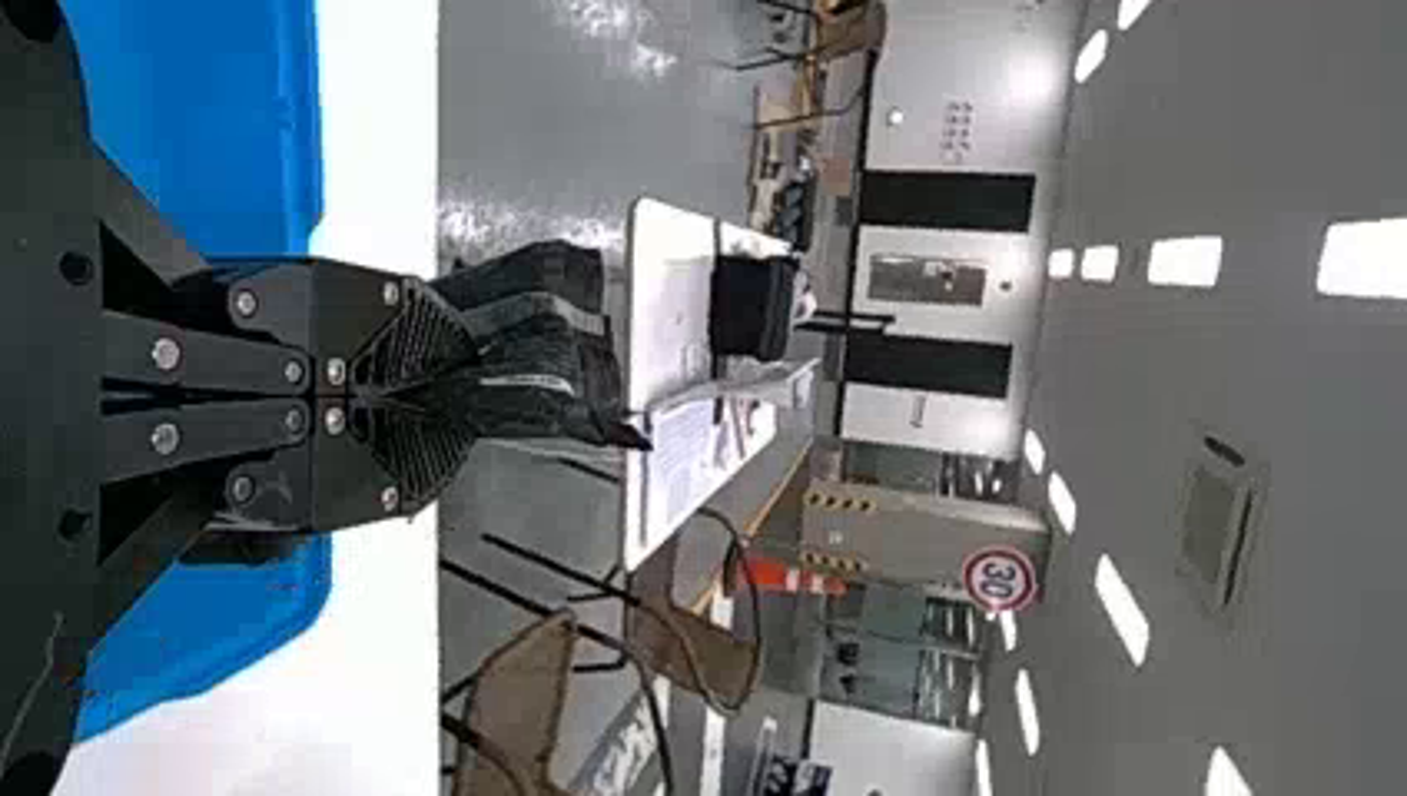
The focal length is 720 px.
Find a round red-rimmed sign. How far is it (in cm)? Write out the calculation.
Position in the image: (1000, 582)
Edge pixels: (963, 580), (1036, 580)
Apparent size = 1036 - 963 = 73 px
Actual size ~ 47.8 cm
Distance from the camera = focal length * actual size / apparent size = 720 * 47.8 / 73 = 471.5 cm
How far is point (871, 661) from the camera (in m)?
10.541
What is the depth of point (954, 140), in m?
8.730
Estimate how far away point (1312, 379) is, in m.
2.958
